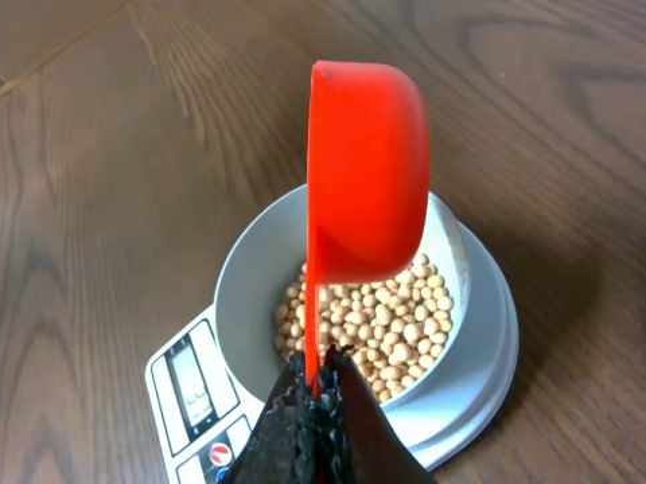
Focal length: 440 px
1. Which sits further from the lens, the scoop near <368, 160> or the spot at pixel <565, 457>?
The spot at pixel <565, 457>
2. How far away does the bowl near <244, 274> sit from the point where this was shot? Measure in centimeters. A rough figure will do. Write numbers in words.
Twenty-three centimetres
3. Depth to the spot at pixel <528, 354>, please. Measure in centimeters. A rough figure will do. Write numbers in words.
Twenty-three centimetres
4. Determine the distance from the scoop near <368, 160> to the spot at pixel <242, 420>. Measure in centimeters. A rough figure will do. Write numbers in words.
Twenty centimetres
